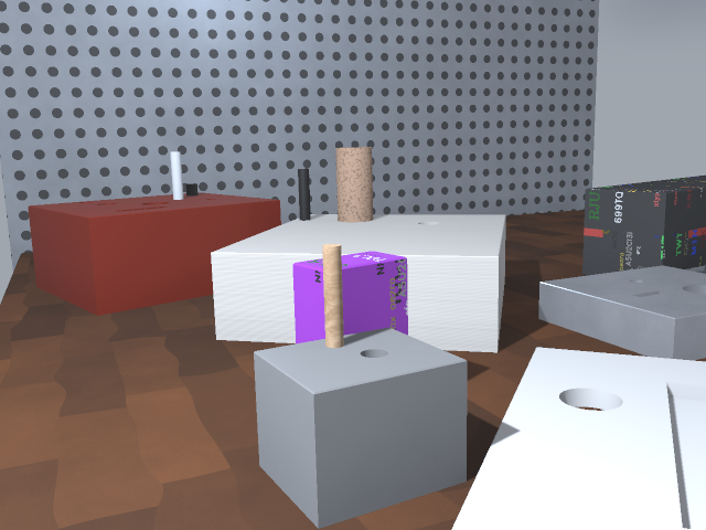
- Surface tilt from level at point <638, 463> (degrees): 0
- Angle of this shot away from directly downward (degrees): 80
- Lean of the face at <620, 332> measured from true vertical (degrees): 0
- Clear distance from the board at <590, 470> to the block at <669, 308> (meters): 0.018
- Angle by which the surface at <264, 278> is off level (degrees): 90
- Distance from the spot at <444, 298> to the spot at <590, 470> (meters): 0.178
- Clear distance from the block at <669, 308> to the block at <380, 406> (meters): 0.178
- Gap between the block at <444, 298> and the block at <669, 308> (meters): 0.026
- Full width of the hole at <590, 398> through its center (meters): 0.027
